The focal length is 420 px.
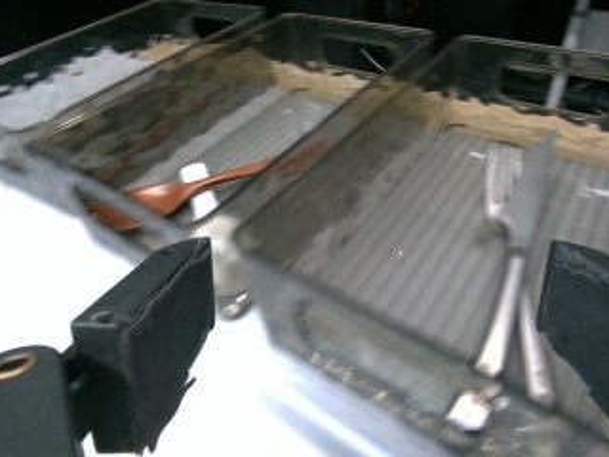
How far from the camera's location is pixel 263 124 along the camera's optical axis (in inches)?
15.55

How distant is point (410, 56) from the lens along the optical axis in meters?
0.305

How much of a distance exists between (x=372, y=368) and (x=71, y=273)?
22.1cm

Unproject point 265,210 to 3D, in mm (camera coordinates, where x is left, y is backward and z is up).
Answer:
(17, -189, 8)

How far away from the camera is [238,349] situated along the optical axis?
226 mm

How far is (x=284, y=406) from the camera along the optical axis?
0.200 meters

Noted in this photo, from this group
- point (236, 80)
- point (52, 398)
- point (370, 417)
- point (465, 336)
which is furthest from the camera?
point (236, 80)

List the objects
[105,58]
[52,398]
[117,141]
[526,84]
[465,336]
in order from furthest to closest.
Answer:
[526,84], [105,58], [117,141], [465,336], [52,398]

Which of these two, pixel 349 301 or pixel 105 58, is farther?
pixel 105 58

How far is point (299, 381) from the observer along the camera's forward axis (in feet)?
0.683

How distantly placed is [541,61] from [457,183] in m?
0.107

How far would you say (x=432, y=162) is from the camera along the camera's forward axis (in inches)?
12.58

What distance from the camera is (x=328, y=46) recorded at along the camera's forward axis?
1.288 ft

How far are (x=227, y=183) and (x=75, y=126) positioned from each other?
0.109 metres

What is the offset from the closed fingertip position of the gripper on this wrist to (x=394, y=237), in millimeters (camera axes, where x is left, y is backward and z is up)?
(-42, -156, 1)

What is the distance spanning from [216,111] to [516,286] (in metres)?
0.280

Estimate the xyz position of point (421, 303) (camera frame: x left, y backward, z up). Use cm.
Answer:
(-6.6, -22.9, -4.2)

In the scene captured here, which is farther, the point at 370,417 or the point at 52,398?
the point at 370,417

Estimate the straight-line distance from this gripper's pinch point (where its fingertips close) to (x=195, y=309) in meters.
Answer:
0.049

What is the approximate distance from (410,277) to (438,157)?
127mm

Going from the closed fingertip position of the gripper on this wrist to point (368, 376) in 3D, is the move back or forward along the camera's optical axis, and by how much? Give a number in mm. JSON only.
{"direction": "forward", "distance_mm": 61}

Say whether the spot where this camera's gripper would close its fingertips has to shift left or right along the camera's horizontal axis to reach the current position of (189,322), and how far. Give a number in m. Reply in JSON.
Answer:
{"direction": "left", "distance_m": 0.039}

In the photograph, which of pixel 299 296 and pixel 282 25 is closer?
pixel 299 296

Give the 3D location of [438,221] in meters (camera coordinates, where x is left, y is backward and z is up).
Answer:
(-0.090, -0.272, 0.004)

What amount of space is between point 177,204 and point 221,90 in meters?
0.122

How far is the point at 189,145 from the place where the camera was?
362 mm

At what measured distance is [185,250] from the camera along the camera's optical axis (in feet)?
0.281
